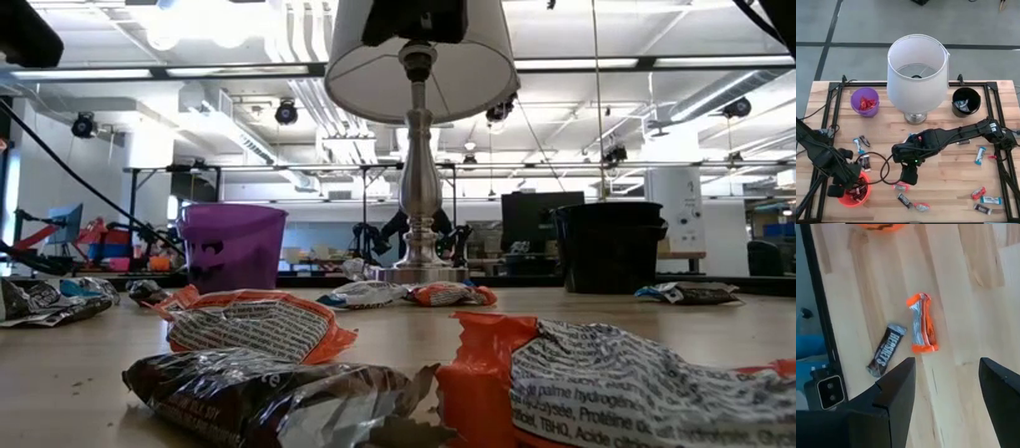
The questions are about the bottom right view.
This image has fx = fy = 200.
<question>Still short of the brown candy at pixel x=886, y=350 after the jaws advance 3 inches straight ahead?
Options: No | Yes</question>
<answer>Yes</answer>
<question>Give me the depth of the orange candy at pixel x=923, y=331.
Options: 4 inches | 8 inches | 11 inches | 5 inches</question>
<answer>11 inches</answer>
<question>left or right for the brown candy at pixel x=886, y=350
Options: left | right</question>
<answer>left</answer>
